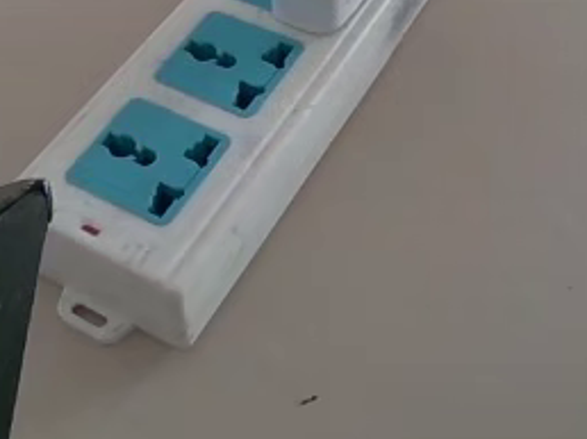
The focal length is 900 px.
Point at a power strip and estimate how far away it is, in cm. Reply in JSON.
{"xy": [174, 174], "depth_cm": 24.7}
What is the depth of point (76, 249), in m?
0.241
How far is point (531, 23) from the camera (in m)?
0.319
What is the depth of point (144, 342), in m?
0.250
